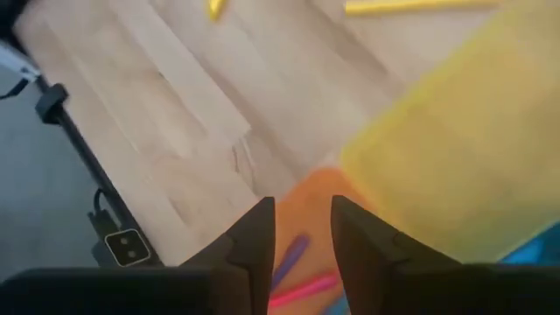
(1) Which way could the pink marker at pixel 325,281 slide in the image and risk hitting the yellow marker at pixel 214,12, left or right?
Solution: left
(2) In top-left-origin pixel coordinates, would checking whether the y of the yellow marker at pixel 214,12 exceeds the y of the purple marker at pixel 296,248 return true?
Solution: no
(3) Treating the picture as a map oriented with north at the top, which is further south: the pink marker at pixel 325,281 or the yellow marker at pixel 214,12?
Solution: the pink marker
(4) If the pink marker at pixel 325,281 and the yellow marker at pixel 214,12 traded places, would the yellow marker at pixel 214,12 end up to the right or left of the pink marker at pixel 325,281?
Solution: right
